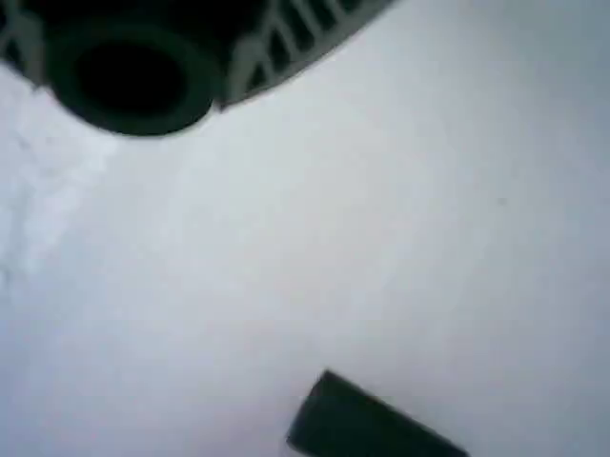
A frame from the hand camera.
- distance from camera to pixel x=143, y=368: 260 mm
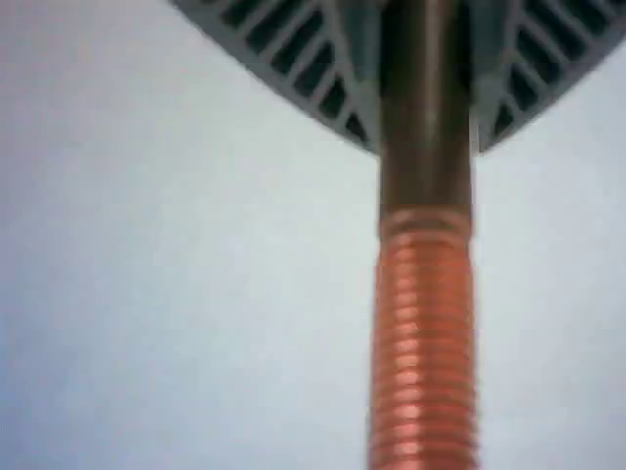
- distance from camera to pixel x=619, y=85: 163 mm
